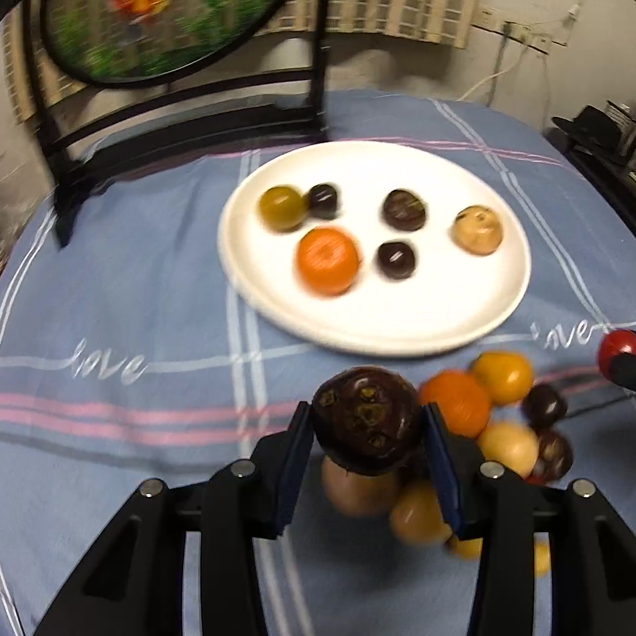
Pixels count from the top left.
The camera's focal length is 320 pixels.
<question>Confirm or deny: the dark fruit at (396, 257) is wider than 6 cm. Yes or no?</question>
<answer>no</answer>
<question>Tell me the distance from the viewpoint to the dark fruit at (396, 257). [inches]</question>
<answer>It's roughly 8.9 in from the lens.</answer>
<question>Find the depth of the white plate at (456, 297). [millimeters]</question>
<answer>About 241 mm.</answer>
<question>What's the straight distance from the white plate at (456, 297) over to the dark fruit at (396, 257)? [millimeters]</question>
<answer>My estimate is 58 mm.</answer>
